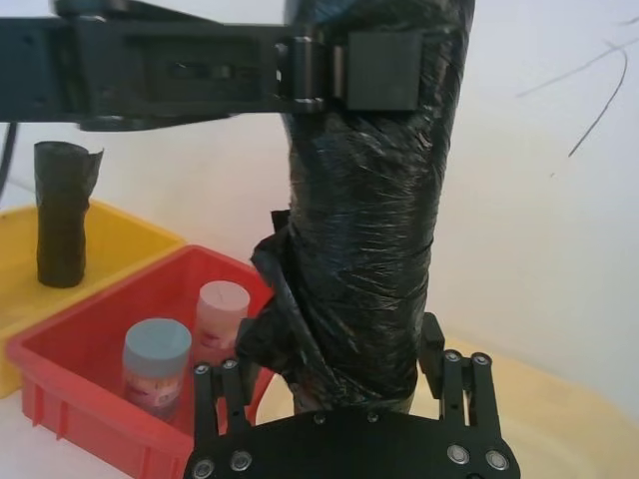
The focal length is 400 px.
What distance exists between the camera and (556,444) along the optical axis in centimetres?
45.1

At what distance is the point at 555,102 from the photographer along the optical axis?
1.367 ft

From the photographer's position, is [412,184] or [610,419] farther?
[610,419]

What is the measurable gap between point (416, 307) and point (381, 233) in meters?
0.045

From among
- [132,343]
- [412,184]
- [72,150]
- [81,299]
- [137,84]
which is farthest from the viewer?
[72,150]

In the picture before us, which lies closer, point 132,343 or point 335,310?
point 335,310

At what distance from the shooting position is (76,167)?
1.293 feet

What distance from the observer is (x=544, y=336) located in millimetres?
490

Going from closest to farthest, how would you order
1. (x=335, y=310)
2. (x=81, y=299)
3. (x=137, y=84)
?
(x=137, y=84) → (x=335, y=310) → (x=81, y=299)

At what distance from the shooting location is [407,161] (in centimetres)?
10.4

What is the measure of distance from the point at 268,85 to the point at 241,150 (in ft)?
1.461

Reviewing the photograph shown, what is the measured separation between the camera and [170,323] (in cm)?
32.7

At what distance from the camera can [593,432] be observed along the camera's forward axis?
43.7cm

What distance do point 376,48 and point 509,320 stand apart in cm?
48.5

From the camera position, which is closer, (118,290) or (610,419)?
(118,290)

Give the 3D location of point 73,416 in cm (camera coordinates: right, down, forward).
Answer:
(-18.1, 13.1, 28.7)

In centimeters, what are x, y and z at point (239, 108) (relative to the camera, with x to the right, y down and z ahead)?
(-1.9, -3.0, 9.1)

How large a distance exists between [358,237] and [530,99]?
40.6 cm

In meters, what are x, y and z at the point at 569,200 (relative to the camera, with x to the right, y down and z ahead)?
(0.281, -0.044, 0.440)

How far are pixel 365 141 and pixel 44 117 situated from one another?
8.4 cm

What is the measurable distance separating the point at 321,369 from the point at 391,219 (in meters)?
0.061

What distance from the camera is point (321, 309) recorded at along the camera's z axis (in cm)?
13.9

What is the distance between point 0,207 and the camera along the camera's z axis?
1.869 ft
